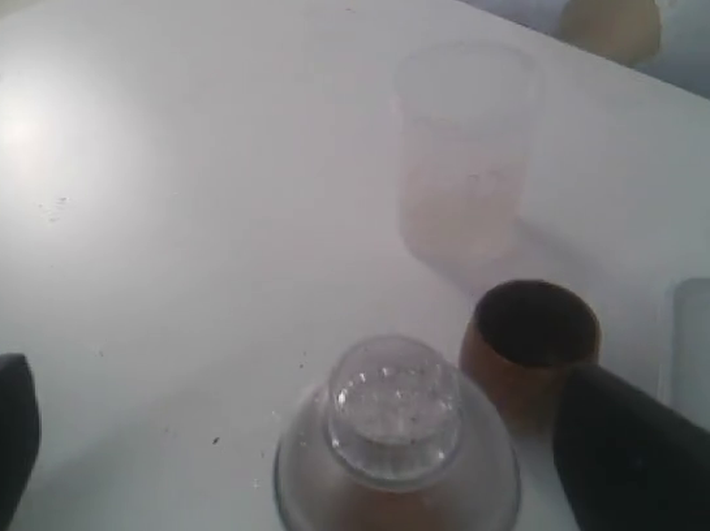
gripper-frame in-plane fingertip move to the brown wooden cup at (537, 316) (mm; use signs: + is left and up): -147, -96
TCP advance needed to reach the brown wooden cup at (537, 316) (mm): 244
